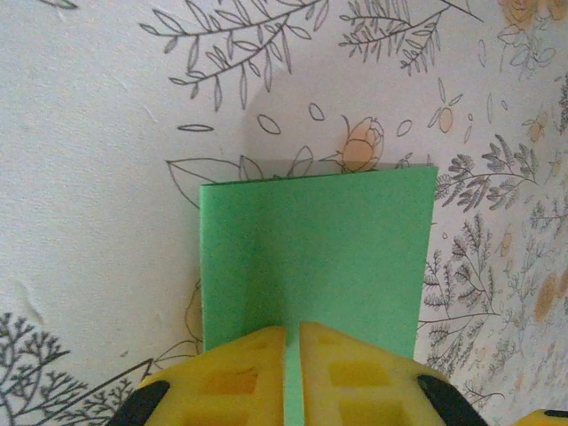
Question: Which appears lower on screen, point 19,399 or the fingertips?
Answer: point 19,399

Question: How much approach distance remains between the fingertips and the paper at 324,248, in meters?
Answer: 0.02

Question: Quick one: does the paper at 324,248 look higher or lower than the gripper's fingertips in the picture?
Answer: higher

